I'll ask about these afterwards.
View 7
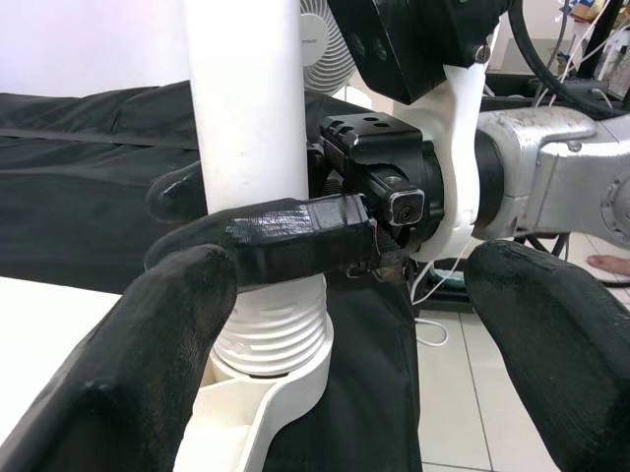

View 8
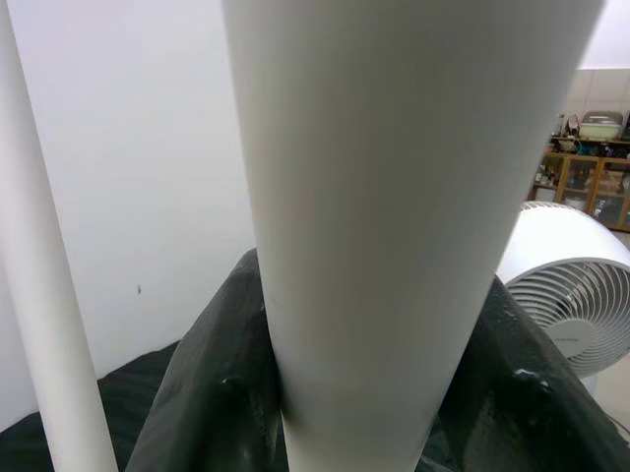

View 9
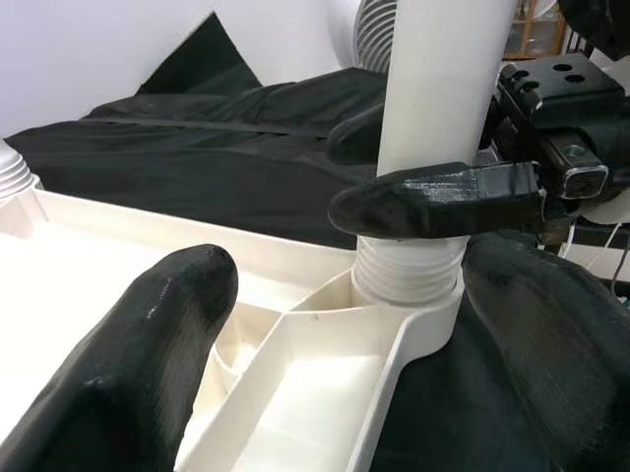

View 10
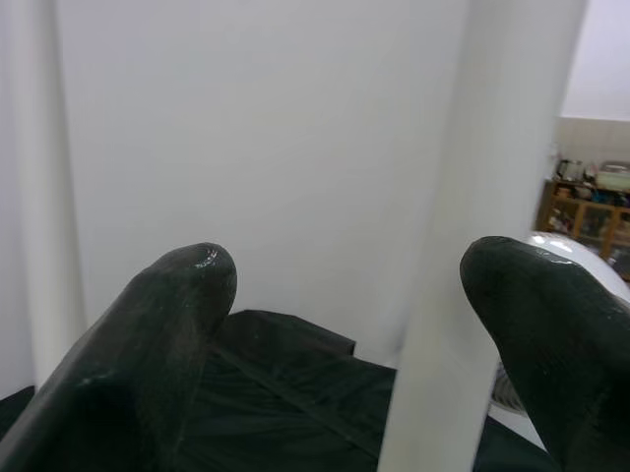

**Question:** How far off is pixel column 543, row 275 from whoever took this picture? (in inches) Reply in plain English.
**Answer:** It's roughly 2.8 inches from the lens.

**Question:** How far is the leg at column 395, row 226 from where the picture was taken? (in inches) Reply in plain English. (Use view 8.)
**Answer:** It's 2.2 inches away.

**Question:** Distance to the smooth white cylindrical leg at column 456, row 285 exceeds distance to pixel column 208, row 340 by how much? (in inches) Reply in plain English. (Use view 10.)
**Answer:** Close to 0.9 inches.

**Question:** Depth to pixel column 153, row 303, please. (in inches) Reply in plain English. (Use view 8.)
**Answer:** 20.1 inches.

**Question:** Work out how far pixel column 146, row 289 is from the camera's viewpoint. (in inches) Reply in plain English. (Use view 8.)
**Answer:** I'd estimate 19.6 inches.

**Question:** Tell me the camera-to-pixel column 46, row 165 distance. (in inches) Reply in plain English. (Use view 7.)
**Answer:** It's 15.0 inches away.

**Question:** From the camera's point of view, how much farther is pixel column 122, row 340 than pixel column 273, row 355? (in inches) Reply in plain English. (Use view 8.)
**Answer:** 16.6 inches, approximately.

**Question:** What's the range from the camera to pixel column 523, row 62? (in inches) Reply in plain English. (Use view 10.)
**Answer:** 3.8 inches from the camera.

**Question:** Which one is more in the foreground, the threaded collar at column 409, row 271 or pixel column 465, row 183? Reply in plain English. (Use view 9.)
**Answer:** It looks like pixel column 465, row 183 is nearer.

